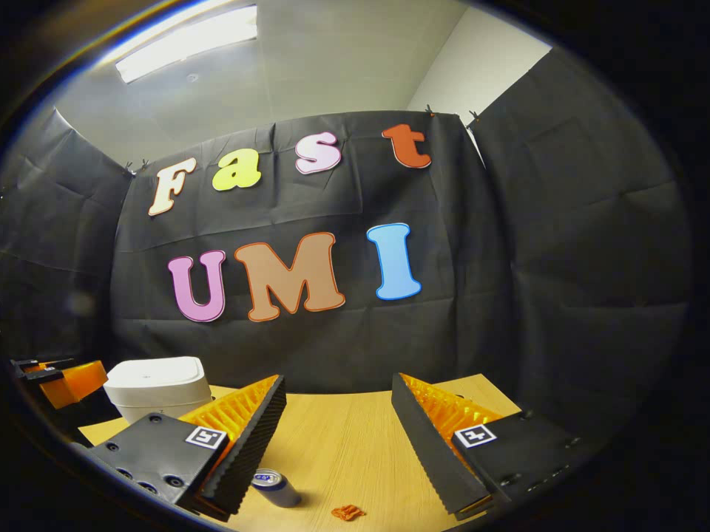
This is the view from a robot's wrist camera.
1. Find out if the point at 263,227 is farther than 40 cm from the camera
yes
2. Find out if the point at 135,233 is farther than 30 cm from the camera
yes
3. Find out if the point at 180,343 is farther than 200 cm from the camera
no
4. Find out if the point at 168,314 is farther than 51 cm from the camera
yes
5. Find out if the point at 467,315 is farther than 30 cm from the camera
yes
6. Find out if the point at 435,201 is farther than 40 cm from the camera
yes
